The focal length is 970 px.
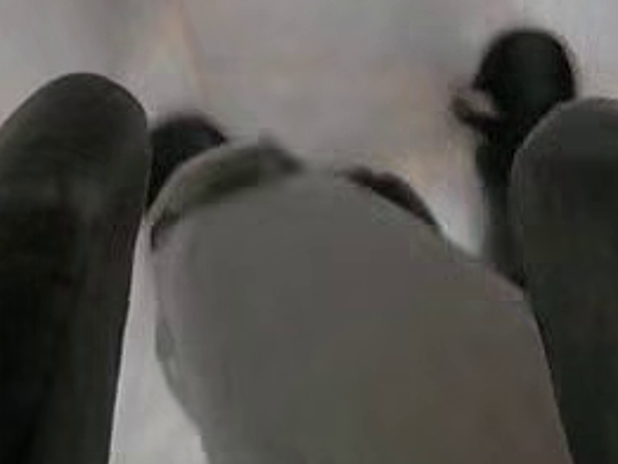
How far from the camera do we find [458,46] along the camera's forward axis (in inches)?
24.79

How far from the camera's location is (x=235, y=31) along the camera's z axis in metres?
0.60

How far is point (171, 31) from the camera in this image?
1.948ft

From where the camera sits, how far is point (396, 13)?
618 mm

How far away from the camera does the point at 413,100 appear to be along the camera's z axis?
0.63 m

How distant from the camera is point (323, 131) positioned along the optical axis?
623mm

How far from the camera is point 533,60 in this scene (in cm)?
62.3

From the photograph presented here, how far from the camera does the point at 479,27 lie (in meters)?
0.63

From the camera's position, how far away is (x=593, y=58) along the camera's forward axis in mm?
650
